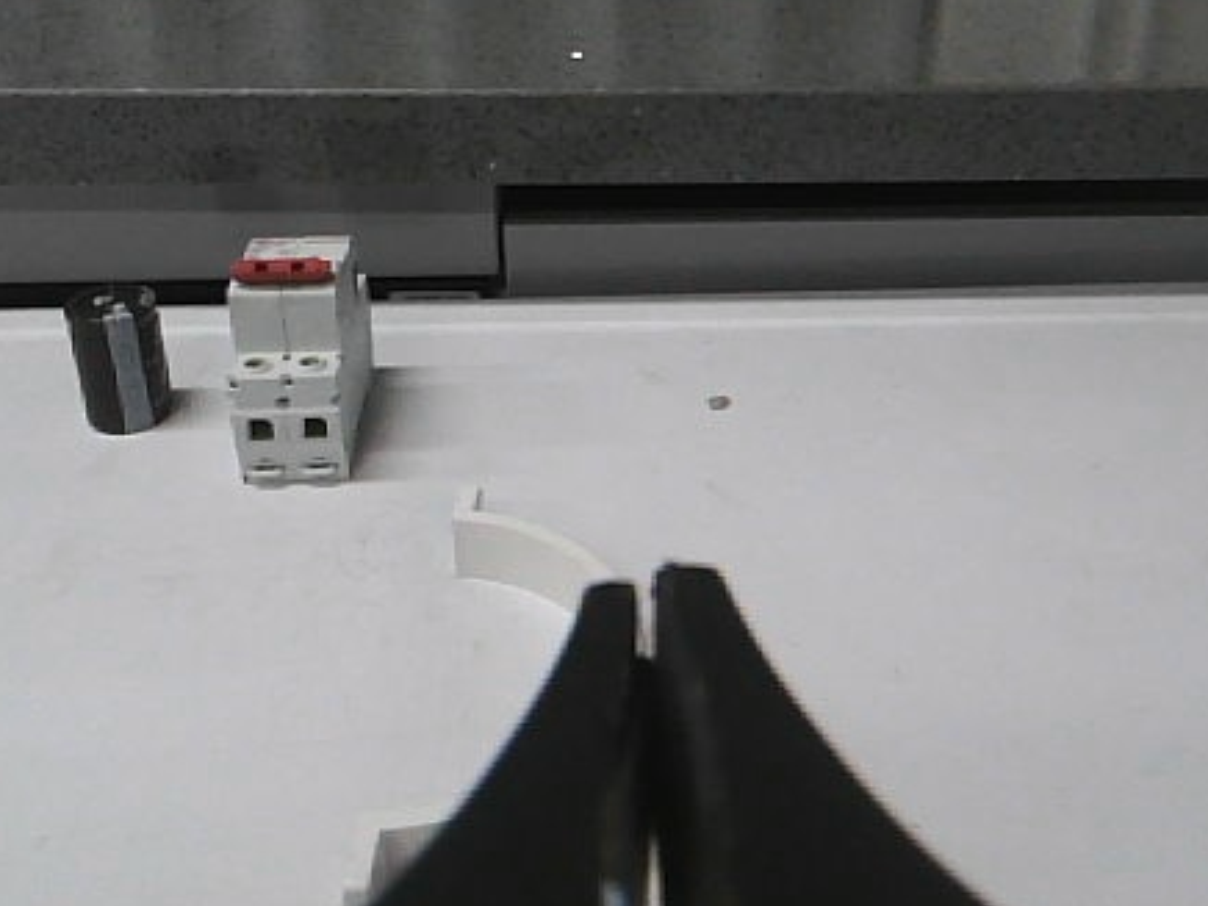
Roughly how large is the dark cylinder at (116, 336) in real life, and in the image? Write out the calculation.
Physical span ≈ 5.1 cm
Edge pixels: (106, 285), (134, 429)
Span in pixels = sqrt((134 - 106)^2 + (429 - 285)^2) = 147 px
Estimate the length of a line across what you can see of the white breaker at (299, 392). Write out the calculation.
Physical span ≈ 8.0 cm
Edge pixels: (299, 239), (299, 480)
Span in pixels = 480 - 239 = 241 px
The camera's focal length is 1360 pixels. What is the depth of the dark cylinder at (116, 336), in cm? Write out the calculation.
Depth = focal length * physical span / span in pixels = 1360 * 5.1 / 147 = 47.2 cm
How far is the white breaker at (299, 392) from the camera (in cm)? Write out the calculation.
Depth = focal length * physical span / span in pixels = 1360 * 8.0 / 241 = 45.1 cm
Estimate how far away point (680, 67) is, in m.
0.552
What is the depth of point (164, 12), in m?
0.621
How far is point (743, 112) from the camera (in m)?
0.527
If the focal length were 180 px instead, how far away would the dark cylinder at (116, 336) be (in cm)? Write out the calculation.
Depth = focal length * physical span / span in pixels = 180 * 5.1 / 147 = 6.2 cm
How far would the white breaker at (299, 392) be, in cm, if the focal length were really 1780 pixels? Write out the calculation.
Depth = focal length * physical span / span in pixels = 1780 * 8.0 / 241 = 59.1 cm
